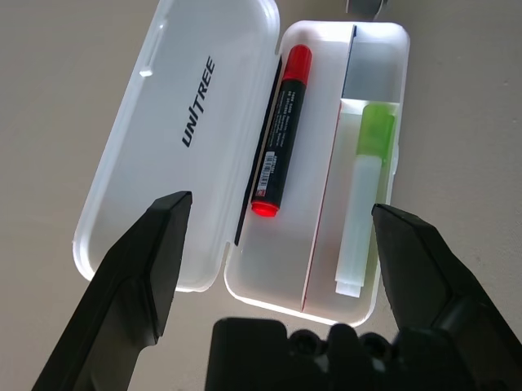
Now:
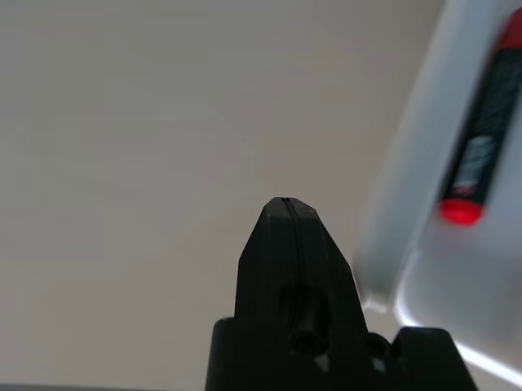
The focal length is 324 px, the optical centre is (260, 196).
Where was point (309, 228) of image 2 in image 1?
on the gripper
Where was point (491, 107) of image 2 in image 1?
[277, 126]
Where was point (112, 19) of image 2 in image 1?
out of view
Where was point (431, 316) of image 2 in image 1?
[251, 287]
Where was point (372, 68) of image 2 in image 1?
hidden
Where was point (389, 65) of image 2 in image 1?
hidden
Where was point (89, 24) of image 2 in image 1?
out of view
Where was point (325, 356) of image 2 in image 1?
on the gripper
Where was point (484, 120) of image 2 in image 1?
[273, 136]
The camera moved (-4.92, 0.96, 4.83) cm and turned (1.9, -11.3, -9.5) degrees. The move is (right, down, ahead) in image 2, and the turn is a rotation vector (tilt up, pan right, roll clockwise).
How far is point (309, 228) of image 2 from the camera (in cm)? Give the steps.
In image 1: it moves with the camera, so can't triangulate
Depth by eye ~ 9.1 cm
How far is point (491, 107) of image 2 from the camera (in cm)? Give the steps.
In image 1: (277, 126)
Lens distortion: small
Corrected for the turn = (277, 126) rotated by (-1.9, 11.3, 9.5) degrees = (353, 144)
Disparity in x = 353 - 491 = -138 px
Pixels from centre = 353 - 260 = 93 px
Depth = (focal length * move right - pixels from centre * move ahead) / disparity = (324 * (-4.92) - 93 * 4.83) / (-138) = (-1594.08 - 449.19) / (-138) = -2043.27 / (-138) = 14.8 cm
